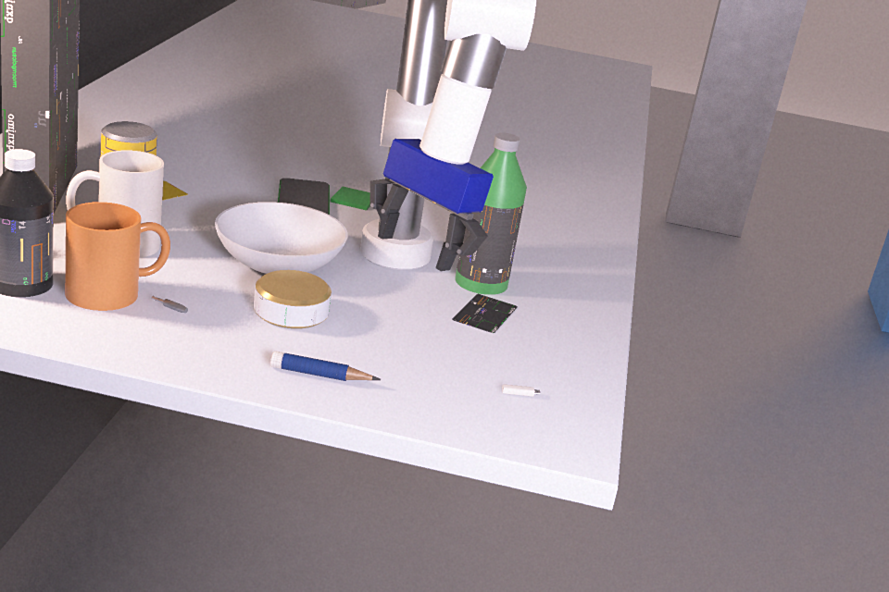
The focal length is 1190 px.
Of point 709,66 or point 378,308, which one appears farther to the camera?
point 709,66

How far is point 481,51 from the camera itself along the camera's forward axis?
109.6cm

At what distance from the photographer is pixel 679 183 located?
4.03m

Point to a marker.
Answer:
(318, 367)

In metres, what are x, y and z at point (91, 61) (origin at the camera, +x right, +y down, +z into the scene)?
(-0.614, -0.408, 2.069)

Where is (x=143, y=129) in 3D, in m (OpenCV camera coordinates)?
(-0.368, -0.203, 1.457)

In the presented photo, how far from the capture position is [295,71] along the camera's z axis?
2.20 metres

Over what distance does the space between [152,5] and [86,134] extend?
621mm

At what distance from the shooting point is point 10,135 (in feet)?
4.61

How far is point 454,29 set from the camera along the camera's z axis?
1.09 meters

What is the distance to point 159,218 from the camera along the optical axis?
142.4 centimetres

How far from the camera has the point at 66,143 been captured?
1.53 metres

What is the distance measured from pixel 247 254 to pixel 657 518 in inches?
55.95

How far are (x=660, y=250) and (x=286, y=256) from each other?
2644mm

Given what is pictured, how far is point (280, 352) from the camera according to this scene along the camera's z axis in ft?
4.04

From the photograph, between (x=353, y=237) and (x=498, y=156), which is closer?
(x=498, y=156)

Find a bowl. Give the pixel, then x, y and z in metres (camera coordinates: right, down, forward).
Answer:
[280, 236], at (-0.208, -0.075, 1.504)

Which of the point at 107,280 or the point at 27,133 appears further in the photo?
the point at 27,133

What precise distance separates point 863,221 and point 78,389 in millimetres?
3113
